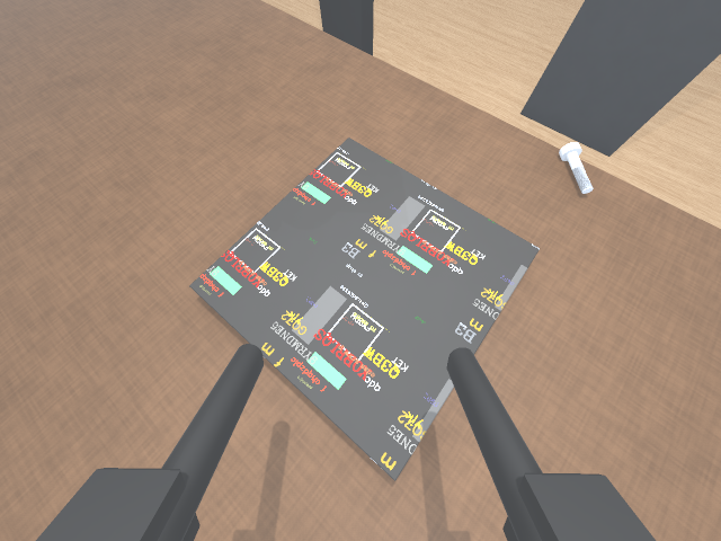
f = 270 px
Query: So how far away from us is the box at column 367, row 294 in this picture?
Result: 9.2 inches
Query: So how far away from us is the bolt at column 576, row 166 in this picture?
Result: 11.6 inches
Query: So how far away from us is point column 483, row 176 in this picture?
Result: 12.1 inches
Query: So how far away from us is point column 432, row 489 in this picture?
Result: 7.9 inches
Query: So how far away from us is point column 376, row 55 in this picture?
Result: 57.7 inches
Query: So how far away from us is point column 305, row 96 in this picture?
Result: 14.4 inches
